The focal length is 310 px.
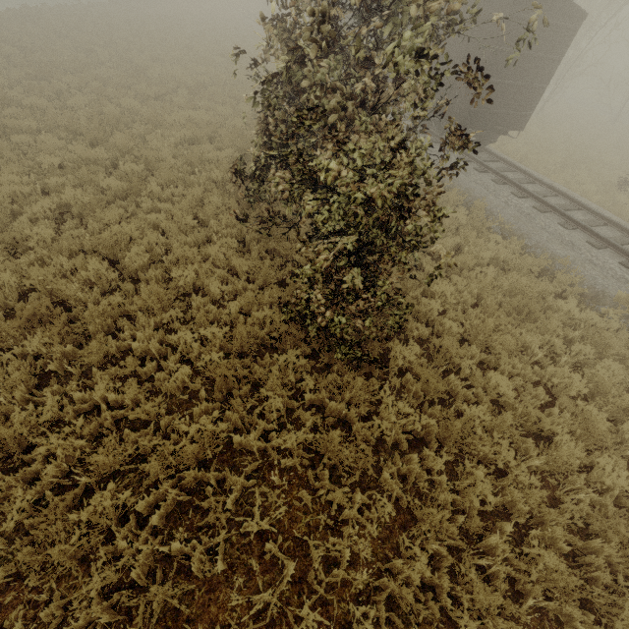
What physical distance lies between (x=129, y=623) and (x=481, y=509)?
4489 mm

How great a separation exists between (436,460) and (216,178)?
9.49 m

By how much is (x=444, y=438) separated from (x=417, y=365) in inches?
53.0

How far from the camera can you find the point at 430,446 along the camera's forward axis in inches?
196

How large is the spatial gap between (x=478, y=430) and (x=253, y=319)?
4.30m

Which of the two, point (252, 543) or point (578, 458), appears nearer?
point (252, 543)

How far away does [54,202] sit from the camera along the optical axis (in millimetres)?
7898

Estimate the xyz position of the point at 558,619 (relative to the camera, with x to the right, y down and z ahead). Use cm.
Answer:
(298, 372, 383)

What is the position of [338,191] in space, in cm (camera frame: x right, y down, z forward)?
(27, -140, 357)

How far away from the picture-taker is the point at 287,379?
518 centimetres

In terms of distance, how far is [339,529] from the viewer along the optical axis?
13.7 feet

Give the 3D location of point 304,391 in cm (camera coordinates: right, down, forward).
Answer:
(-18, 135, 550)

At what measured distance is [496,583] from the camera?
3711 mm

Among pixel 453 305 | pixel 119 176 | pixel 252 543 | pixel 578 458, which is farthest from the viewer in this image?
pixel 119 176

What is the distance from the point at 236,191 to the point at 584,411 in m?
9.57

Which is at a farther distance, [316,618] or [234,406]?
[234,406]

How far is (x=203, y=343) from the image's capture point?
5750 mm

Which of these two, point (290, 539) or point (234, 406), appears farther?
point (234, 406)

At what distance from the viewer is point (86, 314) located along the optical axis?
5355 mm

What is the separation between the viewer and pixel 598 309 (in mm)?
7930

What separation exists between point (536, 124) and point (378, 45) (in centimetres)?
2283

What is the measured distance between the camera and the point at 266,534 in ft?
13.2

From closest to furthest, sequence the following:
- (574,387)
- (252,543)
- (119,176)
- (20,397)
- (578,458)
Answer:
(252,543), (20,397), (578,458), (574,387), (119,176)
